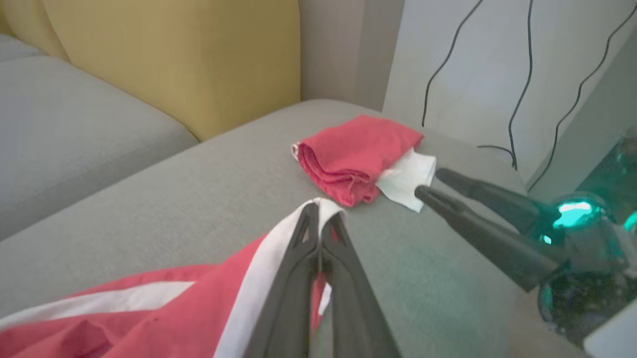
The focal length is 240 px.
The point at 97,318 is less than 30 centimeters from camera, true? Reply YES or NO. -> YES
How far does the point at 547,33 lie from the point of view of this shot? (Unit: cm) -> Somewhere near 51.8 centimeters.
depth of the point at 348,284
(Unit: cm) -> Maybe 6.8 centimeters.
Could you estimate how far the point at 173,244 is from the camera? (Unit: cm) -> It's about 25.0 centimeters away.
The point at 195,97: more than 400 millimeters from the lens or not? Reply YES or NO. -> YES
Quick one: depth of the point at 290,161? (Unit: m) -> About 0.372 meters.
